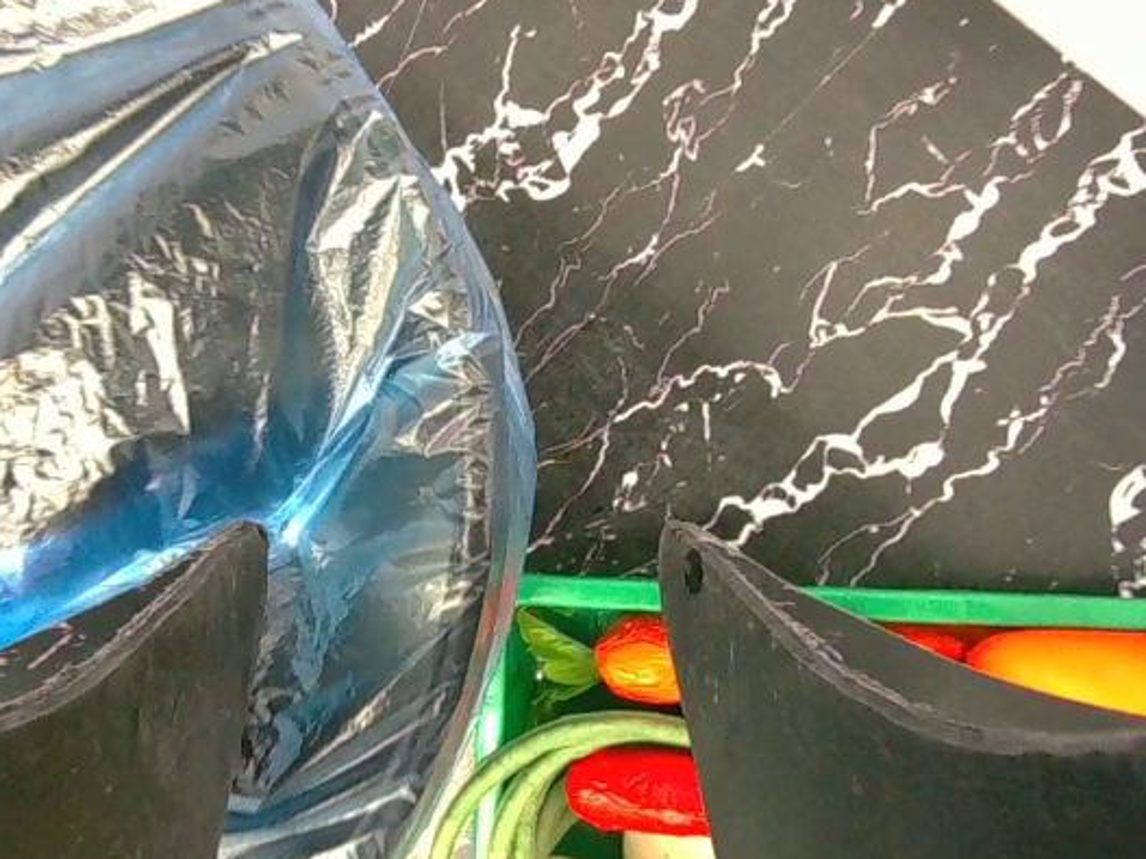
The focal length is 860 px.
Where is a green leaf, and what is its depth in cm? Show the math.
Pixel: (566, 660)
Edge pixels: (523, 636), (597, 681)
Span in pixels = sqrt((597 - 523)^2 + (681 - 636)^2) = 87 px
Actual span ≈ 3.7 cm
Distance = focal length * actual span / span in pixels = 860 * 3.7 / 87 = 36.6 cm
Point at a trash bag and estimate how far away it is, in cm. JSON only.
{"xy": [131, 285], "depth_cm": 14.5}
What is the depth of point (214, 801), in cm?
11.9
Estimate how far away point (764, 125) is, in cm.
40.7
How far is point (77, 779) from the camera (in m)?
0.078
